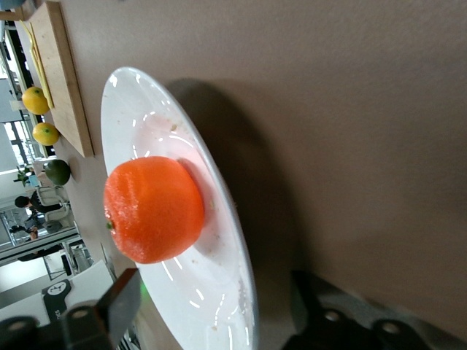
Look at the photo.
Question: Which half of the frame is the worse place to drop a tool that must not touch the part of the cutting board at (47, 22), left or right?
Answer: left

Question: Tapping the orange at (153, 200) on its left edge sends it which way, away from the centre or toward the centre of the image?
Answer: toward the centre

